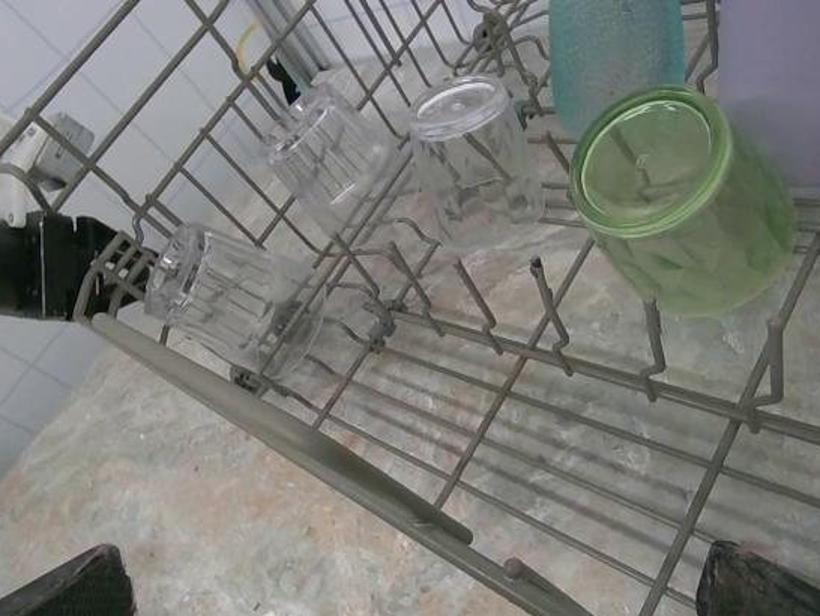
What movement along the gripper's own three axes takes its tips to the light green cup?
Right 10.4 centimetres, up 2.8 centimetres and forward 15.4 centimetres.
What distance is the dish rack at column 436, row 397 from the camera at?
38.0 centimetres.
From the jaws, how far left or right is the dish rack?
Right 1.7 centimetres.
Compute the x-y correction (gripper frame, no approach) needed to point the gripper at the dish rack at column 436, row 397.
Right 1.7 centimetres and down 11.4 centimetres.
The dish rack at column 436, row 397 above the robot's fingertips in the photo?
Yes.
